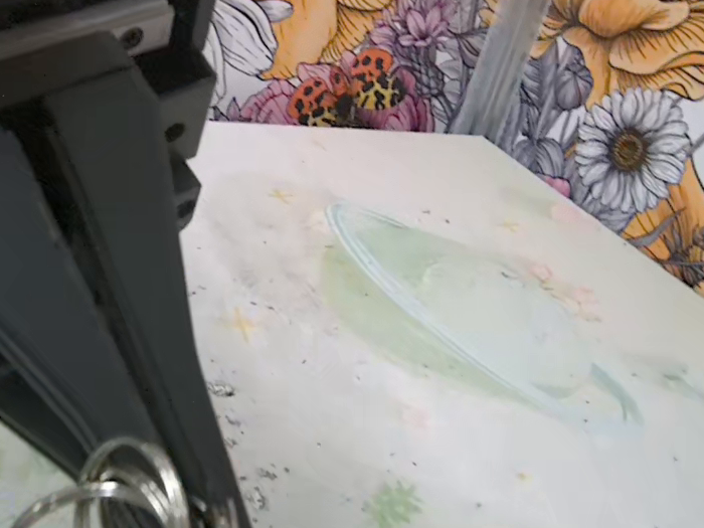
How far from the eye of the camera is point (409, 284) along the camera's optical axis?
523 millimetres

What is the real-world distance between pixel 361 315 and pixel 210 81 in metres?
0.333

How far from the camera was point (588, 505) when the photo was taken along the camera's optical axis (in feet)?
1.280

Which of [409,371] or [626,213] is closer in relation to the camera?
[409,371]

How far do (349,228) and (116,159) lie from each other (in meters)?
0.463

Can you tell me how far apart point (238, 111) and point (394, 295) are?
0.346 m

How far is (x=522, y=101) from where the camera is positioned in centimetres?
88.0

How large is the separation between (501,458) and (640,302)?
0.864ft

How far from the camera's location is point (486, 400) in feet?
1.427

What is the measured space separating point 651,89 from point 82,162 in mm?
728

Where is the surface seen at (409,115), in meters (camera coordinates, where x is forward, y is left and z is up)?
(0.868, -0.066, 0.175)

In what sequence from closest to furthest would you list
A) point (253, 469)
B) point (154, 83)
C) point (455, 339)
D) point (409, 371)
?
point (154, 83) < point (253, 469) < point (409, 371) < point (455, 339)

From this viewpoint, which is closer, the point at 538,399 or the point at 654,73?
the point at 538,399

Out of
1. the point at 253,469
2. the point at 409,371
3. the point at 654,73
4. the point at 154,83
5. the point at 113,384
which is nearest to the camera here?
the point at 113,384

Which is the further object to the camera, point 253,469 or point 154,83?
point 253,469

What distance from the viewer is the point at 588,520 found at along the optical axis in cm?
38.1

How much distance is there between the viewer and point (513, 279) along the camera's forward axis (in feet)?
1.895

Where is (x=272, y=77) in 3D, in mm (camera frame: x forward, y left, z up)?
(749, 94, 195)

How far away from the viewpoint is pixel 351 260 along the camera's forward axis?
52.5cm

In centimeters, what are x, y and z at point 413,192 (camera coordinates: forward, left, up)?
(66.9, -5.4, 6.4)

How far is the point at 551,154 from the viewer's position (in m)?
0.840

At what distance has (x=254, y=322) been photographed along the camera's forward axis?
0.431m

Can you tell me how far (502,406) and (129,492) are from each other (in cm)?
35.7
